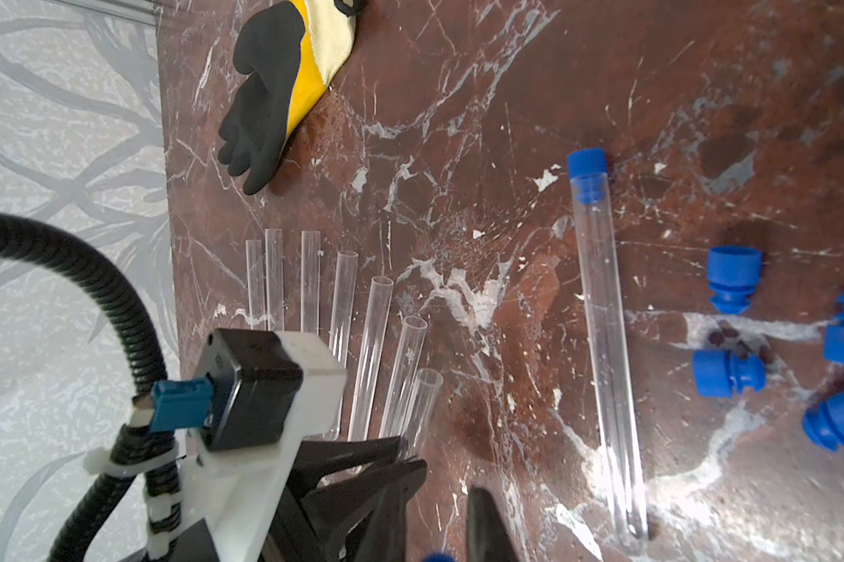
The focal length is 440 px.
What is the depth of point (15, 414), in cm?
63.0
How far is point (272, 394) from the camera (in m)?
0.148
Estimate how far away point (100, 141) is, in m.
0.708
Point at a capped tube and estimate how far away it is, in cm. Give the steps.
Position in the image: (600, 336)
Endpoints: (585, 150), (632, 551)
Size in the image = sqrt((632 - 585)^2 + (551 - 150)^2) = 404 px
True size: about 16.4 cm
Depth = focal length * true size / size in the image = 440 * 16.4 / 404 = 17.9 cm
